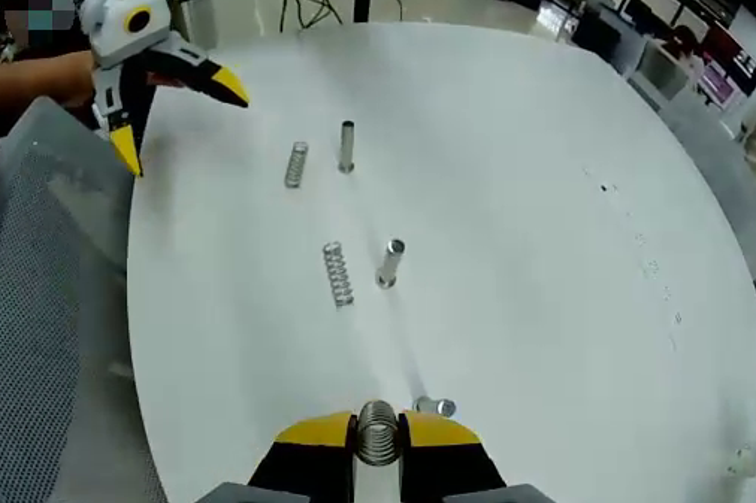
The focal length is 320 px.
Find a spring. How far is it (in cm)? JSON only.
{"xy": [342, 293], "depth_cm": 25.0}
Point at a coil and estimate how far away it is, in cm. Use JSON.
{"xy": [299, 154], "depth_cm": 29.8}
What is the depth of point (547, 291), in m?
0.268
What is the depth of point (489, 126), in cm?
36.0
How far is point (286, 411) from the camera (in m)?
0.211
